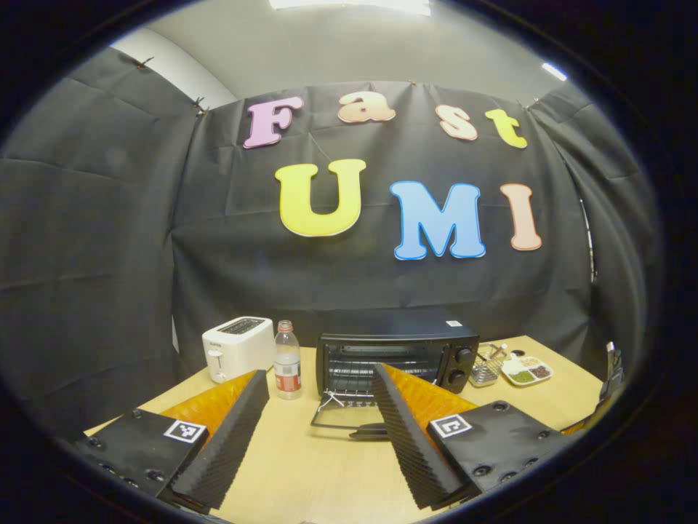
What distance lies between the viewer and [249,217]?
85.4 centimetres

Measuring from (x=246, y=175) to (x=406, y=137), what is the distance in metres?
0.72

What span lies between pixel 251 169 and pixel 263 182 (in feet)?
0.35

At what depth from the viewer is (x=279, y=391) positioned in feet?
1.54

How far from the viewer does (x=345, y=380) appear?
524 mm

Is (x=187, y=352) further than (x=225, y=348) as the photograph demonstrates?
Yes

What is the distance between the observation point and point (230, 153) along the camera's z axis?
891 mm

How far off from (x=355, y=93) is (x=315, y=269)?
1.00m

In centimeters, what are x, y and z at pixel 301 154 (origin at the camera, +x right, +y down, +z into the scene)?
(-18.4, -51.6, 87.1)

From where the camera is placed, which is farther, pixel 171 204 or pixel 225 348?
pixel 171 204

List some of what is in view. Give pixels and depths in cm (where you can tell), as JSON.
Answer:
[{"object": "clear bottle", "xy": [286, 362]}, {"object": "white toaster", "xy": [238, 347], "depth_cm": 47.8}, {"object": "black electric oven", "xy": [396, 354], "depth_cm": 64.9}]

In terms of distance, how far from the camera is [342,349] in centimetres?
66.5

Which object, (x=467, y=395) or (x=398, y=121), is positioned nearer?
(x=467, y=395)

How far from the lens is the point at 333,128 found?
34.15 inches

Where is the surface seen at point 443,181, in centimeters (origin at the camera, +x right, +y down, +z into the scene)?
(39.0, -36.2, 83.5)

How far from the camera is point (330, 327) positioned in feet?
1.72

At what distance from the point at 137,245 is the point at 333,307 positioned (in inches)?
31.78

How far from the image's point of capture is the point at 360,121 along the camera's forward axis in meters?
0.87
